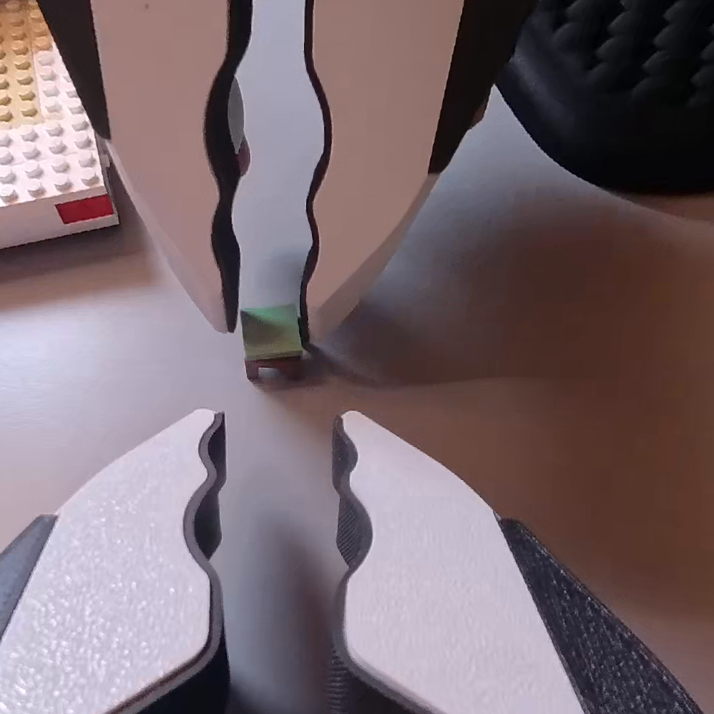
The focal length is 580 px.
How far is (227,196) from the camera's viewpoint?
0.14m

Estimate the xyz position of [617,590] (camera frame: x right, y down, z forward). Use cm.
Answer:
(6.5, 6.1, 14.8)

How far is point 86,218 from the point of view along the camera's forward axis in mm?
182

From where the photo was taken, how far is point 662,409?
17.9 cm

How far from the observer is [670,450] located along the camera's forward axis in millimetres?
172

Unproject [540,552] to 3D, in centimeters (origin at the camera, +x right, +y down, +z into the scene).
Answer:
(2.7, 3.1, 8.8)

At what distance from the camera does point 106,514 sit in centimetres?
8.6

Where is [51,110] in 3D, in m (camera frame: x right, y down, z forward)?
(-0.102, -0.078, 0.194)

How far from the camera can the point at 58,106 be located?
0.19 metres

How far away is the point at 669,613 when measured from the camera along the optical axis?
5.74 inches

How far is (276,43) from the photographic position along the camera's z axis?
255 mm

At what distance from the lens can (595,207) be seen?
22.1 cm
